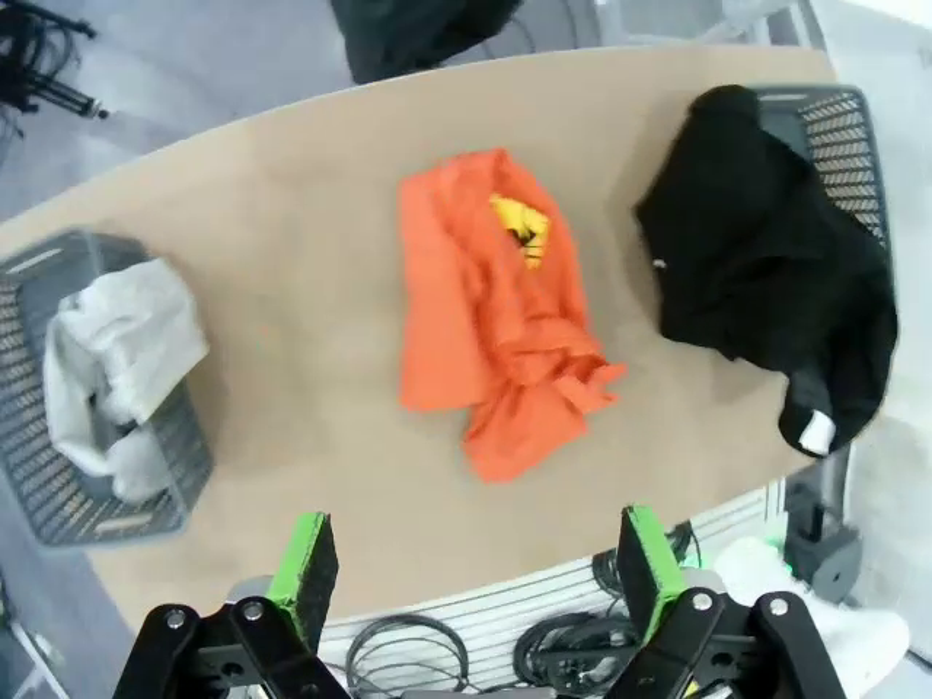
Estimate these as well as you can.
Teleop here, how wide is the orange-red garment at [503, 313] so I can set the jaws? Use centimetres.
19.2 centimetres
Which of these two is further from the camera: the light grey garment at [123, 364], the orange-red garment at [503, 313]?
The orange-red garment
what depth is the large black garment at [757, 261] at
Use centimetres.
45.0 centimetres
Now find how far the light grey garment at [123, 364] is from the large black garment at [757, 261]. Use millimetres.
586 millimetres
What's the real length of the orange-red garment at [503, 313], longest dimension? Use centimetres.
31.9 centimetres
